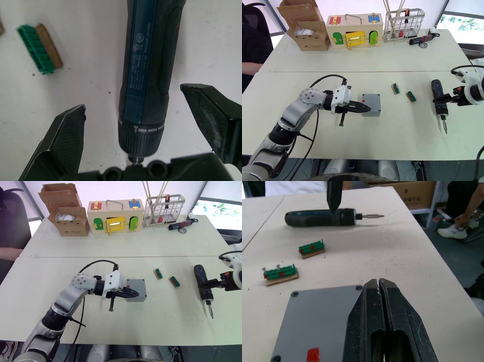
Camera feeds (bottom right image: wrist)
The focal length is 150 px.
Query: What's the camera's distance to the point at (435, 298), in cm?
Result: 20.9 centimetres
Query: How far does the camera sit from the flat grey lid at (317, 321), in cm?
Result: 13.0 centimetres
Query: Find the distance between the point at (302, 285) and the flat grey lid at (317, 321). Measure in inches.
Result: 4.8 inches
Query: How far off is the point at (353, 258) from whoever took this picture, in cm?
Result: 27.7 centimetres
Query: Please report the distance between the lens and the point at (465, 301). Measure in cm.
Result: 20.5 centimetres
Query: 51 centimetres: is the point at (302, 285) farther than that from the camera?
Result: nope
